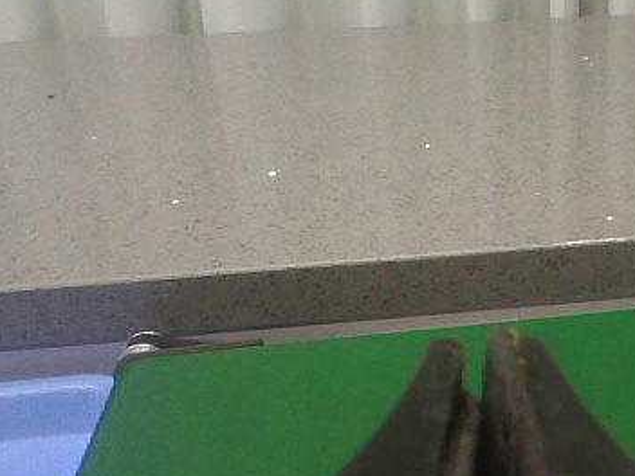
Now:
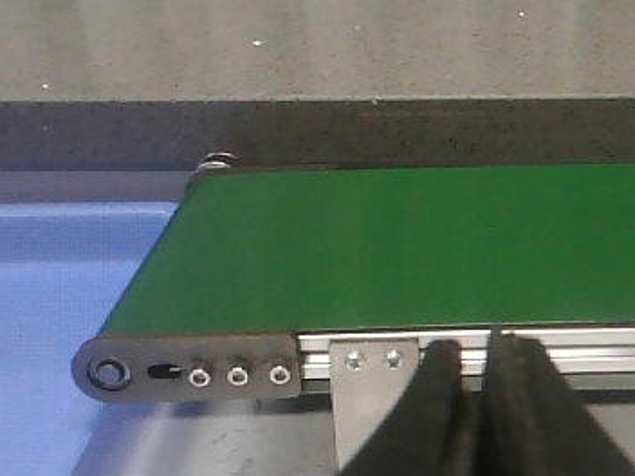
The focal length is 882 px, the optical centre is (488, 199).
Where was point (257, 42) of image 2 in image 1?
[175, 200]
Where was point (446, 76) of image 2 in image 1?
[358, 234]
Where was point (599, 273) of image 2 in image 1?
hidden
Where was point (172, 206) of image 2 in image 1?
[99, 385]
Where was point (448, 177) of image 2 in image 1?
[363, 347]
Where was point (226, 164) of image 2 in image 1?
[152, 346]
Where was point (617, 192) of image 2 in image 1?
hidden
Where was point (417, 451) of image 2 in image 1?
on the gripper
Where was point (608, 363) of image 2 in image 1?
out of view
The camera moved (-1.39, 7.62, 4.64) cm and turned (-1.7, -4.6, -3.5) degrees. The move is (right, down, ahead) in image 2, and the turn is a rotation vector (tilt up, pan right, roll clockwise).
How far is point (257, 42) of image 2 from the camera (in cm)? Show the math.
In image 1: (175, 200)
Lens distortion: small
Without the rotation = (175, 200) rotated by (1.7, 4.6, 3.5) degrees = (254, 158)
Disparity in y = 158 − 42 = 116 px
Pixels from centre = 158 − 199 = -41 px
Depth = (focal length × move down − pixels from centre × move ahead) ÷ disparity = (882 × 7.62 − (-41) × 4.64) ÷ 116 = (6720.84 − (-190.24)) ÷ 116 = 6911.08 ÷ 116 = 59.6 cm
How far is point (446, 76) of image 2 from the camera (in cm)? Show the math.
In image 1: (358, 234)
Lens distortion: small
Without the rotation = (358, 234) rotated by (1.7, 4.6, 3.5) degrees = (429, 202)
Disparity in y = 202 − 76 = 126 px
Pixels from centre = 202 − 199 = 3 px
Depth = (focal length × move down − pixels from centre × move ahead) ÷ disparity = (882 × 7.62 − 3 × 4.64) ÷ 126 = (6720.84 − 13.92) ÷ 126 = 6706.92 ÷ 126 = 53.2 cm
